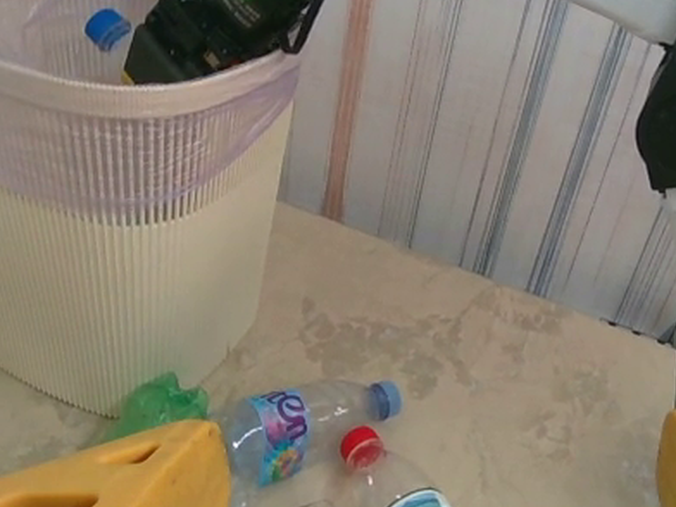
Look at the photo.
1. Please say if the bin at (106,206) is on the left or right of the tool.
left
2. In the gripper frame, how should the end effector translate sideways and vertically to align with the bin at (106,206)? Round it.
left by 21 cm; down by 12 cm
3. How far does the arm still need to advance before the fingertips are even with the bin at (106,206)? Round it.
31 cm
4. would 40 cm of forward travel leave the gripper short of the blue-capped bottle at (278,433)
no
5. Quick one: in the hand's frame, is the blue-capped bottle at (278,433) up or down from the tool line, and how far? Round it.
down by 30 cm
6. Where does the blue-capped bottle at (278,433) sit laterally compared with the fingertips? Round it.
left by 11 cm
